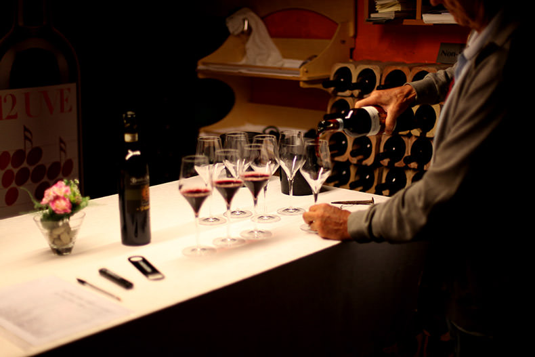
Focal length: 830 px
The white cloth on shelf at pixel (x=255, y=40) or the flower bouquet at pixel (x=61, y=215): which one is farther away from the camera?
The white cloth on shelf is the more distant one.
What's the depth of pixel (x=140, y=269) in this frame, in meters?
Looks like 1.689 meters.
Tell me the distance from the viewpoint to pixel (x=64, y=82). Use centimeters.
Approximately 338.3 centimeters.
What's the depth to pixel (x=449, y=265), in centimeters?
170.4 centimeters or so.
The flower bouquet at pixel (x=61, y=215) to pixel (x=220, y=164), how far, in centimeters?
39.5 centimeters
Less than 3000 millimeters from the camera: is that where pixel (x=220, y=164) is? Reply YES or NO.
YES
